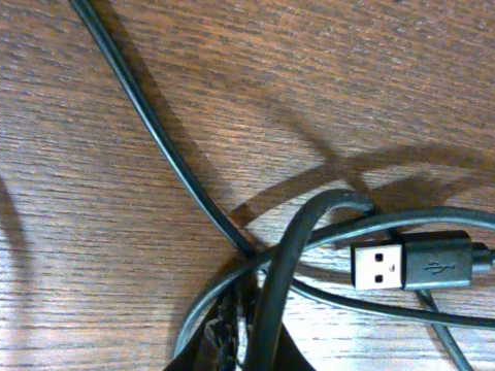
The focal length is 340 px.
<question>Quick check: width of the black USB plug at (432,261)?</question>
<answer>Looks like 0.016 m.</answer>
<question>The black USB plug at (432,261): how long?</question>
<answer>Approximately 0.039 m.</answer>
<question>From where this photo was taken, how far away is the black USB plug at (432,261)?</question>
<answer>I'd estimate 0.090 m.</answer>
